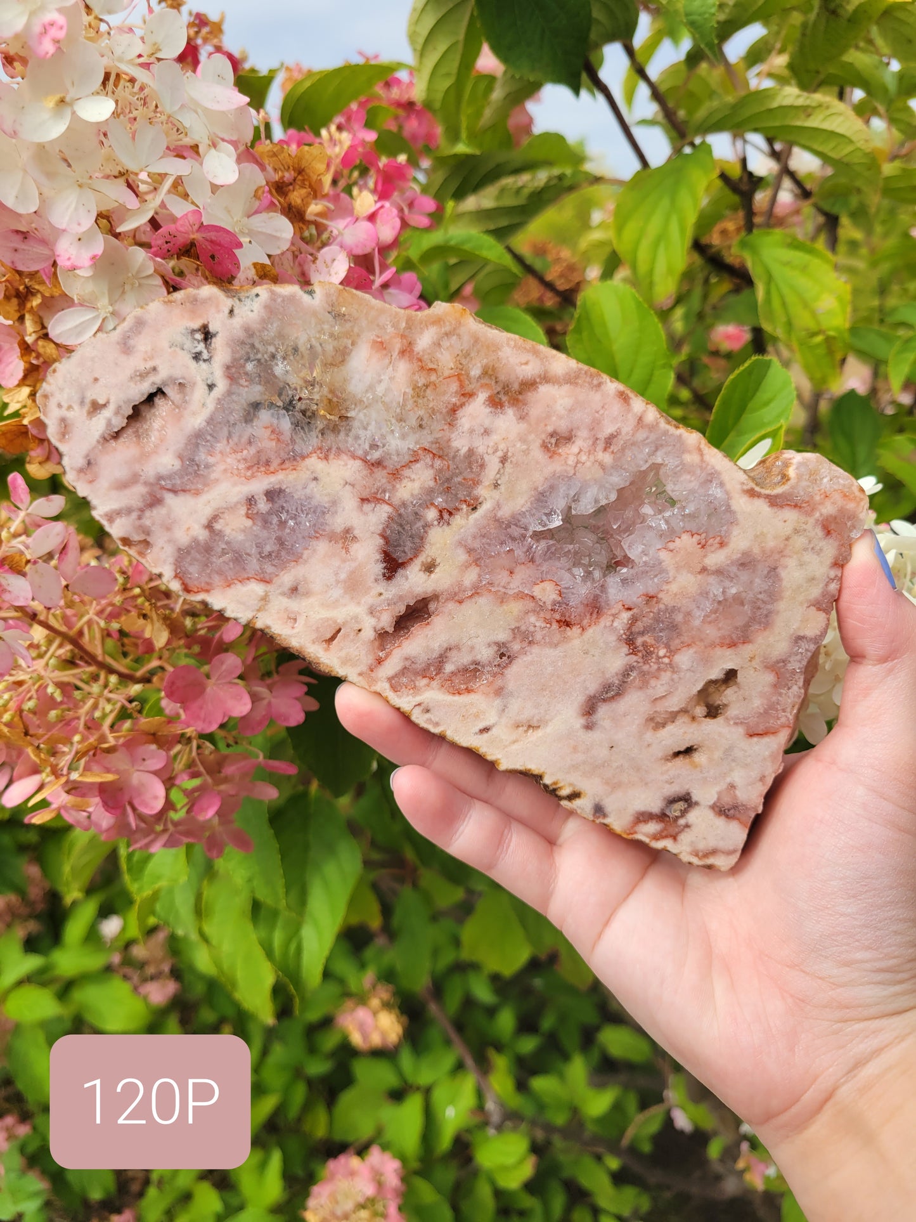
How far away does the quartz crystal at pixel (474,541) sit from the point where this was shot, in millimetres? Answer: 270
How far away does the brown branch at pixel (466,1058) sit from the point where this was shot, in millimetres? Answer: 512
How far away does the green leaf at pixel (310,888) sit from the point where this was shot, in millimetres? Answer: 325
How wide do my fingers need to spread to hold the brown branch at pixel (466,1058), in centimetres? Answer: 0.6
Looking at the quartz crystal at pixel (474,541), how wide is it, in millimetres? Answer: 102
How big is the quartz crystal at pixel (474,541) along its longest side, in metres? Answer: 0.213
